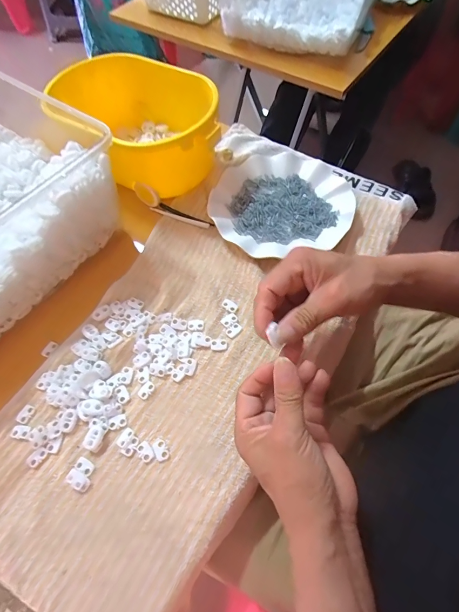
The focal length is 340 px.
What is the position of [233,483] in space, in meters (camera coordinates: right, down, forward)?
(0.004, 0.164, 0.313)

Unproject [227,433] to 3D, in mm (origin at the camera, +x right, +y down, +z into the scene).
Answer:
(-2, 126, 333)

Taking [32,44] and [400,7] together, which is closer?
[400,7]

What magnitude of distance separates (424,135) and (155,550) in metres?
1.66

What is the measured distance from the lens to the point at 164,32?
2.485ft

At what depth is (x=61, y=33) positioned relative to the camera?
1787mm

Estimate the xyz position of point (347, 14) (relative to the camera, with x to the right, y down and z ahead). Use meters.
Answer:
(0.224, -0.554, 0.645)

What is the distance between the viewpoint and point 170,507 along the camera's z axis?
0.31 meters

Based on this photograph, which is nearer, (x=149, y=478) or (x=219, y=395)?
(x=149, y=478)

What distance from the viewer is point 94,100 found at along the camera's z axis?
0.52 m

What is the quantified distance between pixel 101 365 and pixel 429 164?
1458 millimetres

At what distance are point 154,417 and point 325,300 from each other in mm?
206

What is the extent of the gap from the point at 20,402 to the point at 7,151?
0.32 meters

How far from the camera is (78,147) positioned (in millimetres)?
379

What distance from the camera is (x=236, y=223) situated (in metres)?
0.45

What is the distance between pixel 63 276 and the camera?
0.41m

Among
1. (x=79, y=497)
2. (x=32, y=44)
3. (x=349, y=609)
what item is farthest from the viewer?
(x=32, y=44)

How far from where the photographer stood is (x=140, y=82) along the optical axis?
0.51 meters

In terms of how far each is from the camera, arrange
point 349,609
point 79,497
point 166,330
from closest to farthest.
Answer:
point 349,609
point 79,497
point 166,330

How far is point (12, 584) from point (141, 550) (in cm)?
11.0

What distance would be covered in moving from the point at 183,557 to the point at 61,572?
10.3 centimetres

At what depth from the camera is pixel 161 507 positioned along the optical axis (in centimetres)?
30.7

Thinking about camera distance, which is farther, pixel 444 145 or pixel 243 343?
pixel 444 145
